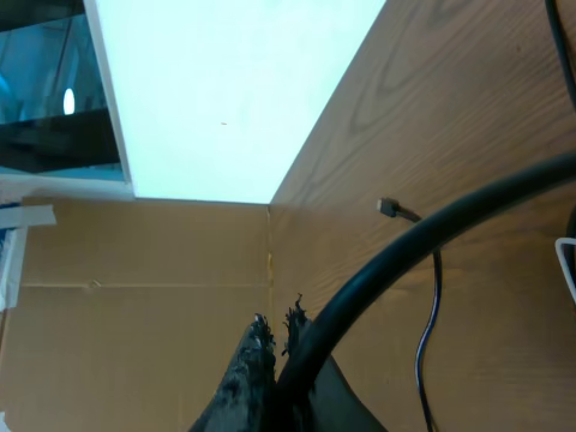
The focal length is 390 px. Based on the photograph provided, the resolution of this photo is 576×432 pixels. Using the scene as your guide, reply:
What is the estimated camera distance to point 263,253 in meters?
0.995

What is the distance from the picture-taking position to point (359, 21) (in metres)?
0.510

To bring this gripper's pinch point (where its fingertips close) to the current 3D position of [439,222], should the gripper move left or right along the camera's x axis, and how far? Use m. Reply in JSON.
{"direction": "right", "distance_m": 0.034}

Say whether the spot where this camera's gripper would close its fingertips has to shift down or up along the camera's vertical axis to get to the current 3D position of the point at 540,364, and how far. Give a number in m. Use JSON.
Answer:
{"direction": "down", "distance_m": 0.064}

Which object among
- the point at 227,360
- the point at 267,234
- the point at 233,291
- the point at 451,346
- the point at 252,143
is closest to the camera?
the point at 451,346

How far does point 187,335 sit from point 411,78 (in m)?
0.714

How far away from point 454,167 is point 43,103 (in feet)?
2.446

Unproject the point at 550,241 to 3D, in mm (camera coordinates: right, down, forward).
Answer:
(171, 17, 260)

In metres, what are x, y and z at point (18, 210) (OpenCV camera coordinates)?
(-0.628, -0.012, 0.872)

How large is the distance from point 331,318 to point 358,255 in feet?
1.514

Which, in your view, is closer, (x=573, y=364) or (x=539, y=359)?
(x=573, y=364)

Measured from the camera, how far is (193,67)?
1.901 ft

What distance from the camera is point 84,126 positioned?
0.792 meters

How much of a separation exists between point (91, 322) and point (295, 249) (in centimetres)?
47.7

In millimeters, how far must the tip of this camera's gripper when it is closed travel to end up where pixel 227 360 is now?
850

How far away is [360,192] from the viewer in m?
0.526

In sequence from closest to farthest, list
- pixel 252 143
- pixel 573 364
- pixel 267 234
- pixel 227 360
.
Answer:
pixel 573 364 → pixel 252 143 → pixel 227 360 → pixel 267 234

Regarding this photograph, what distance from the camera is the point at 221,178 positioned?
2.979 feet

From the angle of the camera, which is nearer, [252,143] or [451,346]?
[451,346]

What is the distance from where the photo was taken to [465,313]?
33.2 centimetres

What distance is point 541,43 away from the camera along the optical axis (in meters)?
0.272

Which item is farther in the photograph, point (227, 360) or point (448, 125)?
point (227, 360)

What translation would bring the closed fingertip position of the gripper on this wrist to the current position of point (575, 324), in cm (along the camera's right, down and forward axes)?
(17.9, 3.2, 14.8)

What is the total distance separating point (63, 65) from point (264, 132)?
1.191ft

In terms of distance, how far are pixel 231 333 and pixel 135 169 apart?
0.435 metres

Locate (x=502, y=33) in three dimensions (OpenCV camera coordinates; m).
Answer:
(0.165, -0.142, 0.306)

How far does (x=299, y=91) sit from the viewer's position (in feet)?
2.092
